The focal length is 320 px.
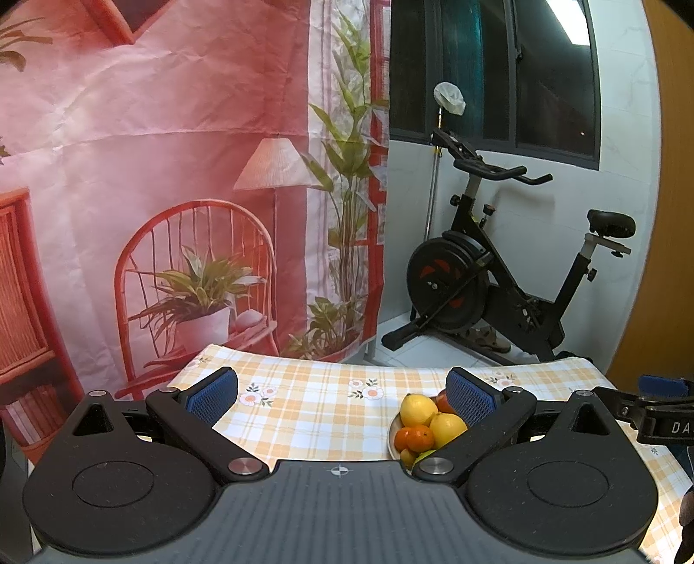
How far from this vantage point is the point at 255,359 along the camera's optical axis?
64.6cm

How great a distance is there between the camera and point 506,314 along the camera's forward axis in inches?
51.00

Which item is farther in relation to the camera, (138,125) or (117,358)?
(117,358)

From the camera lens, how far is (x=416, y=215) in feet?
5.52

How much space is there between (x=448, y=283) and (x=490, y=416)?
4.834ft

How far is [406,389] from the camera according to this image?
561 millimetres

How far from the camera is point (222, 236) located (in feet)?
2.16

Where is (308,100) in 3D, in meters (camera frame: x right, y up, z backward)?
(-0.080, 0.490, -0.715)

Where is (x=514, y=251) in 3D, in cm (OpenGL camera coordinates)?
(87.2, 21.2, -144.1)

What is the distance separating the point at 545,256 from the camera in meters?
1.32

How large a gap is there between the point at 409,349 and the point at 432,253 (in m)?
0.48

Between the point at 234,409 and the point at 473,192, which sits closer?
the point at 234,409

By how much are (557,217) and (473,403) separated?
152.4 centimetres

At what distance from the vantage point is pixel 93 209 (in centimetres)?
42.5

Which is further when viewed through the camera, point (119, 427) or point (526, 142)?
point (526, 142)

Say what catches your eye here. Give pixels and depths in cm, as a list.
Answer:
- plate (392, 431): 43.7 cm
- pink printed backdrop (152, 174): 49.3 cm

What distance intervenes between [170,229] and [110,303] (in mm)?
184

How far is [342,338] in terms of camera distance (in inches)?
43.47
